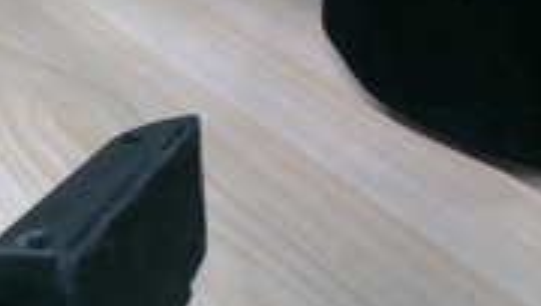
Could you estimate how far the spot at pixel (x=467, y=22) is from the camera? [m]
Looks like 0.157 m.
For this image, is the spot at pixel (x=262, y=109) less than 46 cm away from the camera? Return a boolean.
true
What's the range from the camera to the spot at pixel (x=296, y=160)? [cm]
The camera is 18.6 cm from the spot at pixel (x=296, y=160).
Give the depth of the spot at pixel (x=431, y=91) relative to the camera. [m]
I'd estimate 0.178 m.
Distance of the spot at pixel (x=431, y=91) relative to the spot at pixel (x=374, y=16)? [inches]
1.1 in or so.
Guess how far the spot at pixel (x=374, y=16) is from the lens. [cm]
The depth is 18.2 cm.
